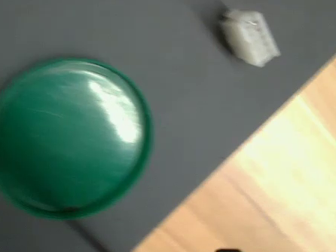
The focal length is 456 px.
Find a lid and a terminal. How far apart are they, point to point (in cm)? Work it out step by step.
Lid: at (67, 136), depth ≈ 23.9 cm
Terminal: at (249, 37), depth ≈ 22.4 cm
Difference in the image plane ≈ 10.2 cm
Depth difference = 23.9 - 22.4 = 1.5 cm
Distance = √(difference in the image plane² + depth difference²) = √(10.2² + 1.5²) = 10.3 cm
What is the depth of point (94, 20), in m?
0.23
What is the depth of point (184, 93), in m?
0.25
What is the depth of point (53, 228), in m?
0.25
